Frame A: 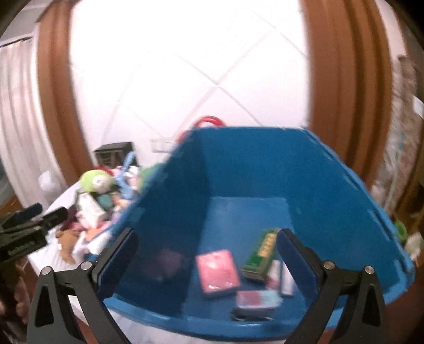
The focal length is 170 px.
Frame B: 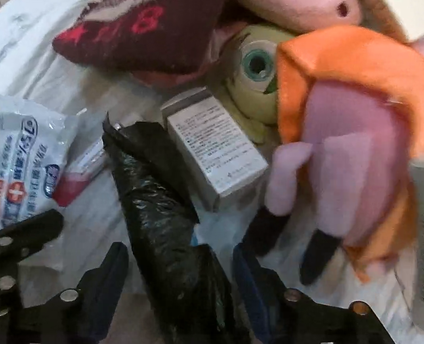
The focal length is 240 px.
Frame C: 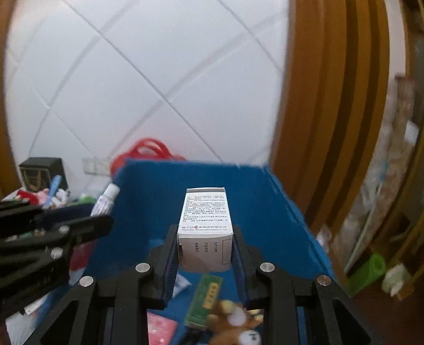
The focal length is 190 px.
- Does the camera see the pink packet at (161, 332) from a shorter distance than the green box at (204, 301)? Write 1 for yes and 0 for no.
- 1
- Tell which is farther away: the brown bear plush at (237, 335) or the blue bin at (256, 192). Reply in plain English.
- The farther one is the blue bin.
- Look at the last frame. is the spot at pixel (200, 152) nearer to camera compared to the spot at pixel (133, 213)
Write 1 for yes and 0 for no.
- 0
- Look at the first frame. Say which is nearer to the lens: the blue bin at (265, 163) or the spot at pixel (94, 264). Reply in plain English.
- The spot at pixel (94, 264) sits closer.
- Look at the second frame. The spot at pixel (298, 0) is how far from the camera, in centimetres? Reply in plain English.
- 9.1 cm from the camera.
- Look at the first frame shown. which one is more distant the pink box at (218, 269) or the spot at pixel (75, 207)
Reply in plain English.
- The spot at pixel (75, 207) is further.
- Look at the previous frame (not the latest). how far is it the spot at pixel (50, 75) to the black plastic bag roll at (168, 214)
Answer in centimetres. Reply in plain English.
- It comes to 19.2 cm.
